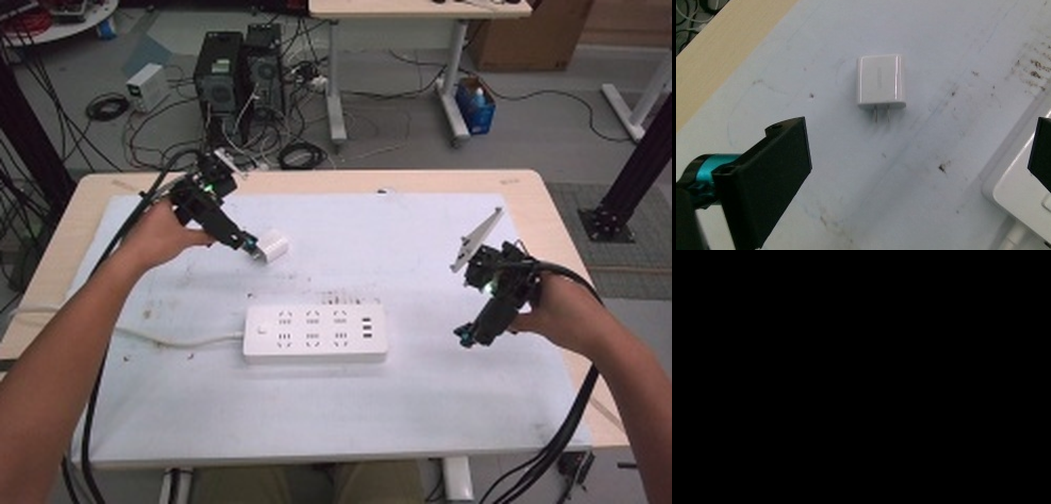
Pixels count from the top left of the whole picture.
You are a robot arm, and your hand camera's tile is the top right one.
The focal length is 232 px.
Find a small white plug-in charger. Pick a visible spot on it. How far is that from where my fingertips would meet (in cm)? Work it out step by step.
Where the fingertips would meet: pixel (918, 138), depth ≈ 11.4 cm
Small white plug-in charger: pixel (879, 81), depth ≈ 21.7 cm
Ahead = object depth − fingertip depth = 21.7 − 11.4 = 10.3 cm
Right of the fingertips ≈ -2.7 cm
Down from the fingertips ≈ -4.6 cm
Total distance = √(ahead² + right² + down²) = √(10.3² + (-2.7)² + (-4.6)²) = 11.6 cm
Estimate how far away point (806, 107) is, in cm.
24.7
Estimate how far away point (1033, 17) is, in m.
0.246
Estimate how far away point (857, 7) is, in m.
0.263
